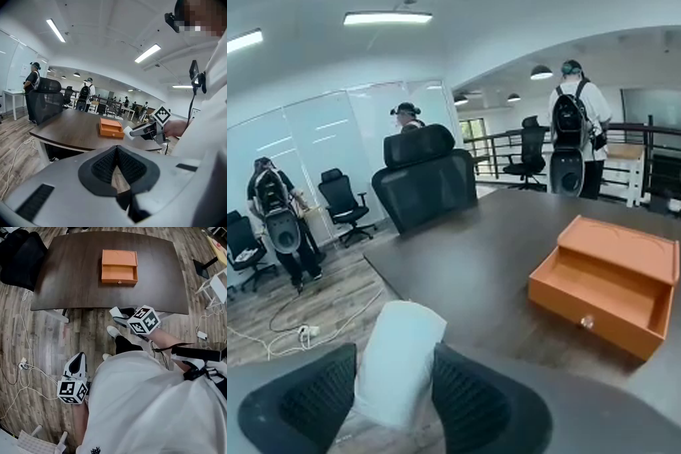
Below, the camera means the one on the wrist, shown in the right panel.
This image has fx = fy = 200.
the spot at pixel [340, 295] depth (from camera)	1624 millimetres
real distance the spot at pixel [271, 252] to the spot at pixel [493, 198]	3201 millimetres
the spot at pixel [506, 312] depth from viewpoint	370 millimetres
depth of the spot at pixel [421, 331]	102 millimetres
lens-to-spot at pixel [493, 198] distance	1001 millimetres
